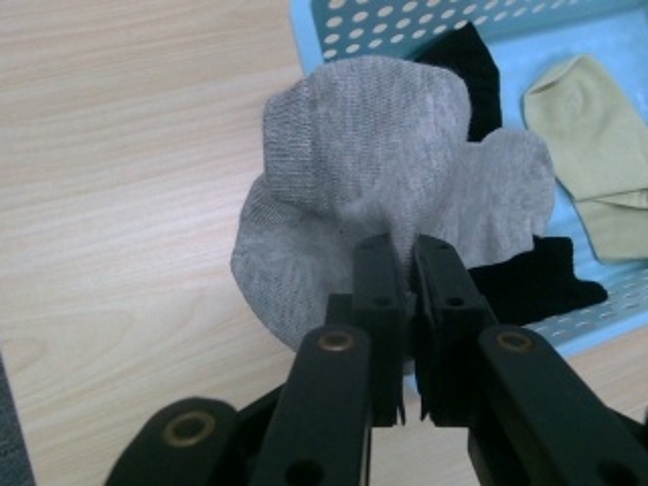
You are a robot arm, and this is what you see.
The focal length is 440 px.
The 3D distance between the black sock seen at x=535, y=286 and the grey sock seen at x=365, y=191 comes to 0.20 m.
The depth at the black sock seen at x=535, y=286 is 0.27 m.
Measured point to point, the point at x=570, y=35 and the point at x=65, y=177 are 0.36 m apart.
Of the grey sock seen at x=365, y=191 and the beige sock seen at x=628, y=152, the one nearer the lens is the grey sock.
Comparing how far the point at x=150, y=393 and the point at x=570, y=35 are from the camera, the farther is the point at x=570, y=35.
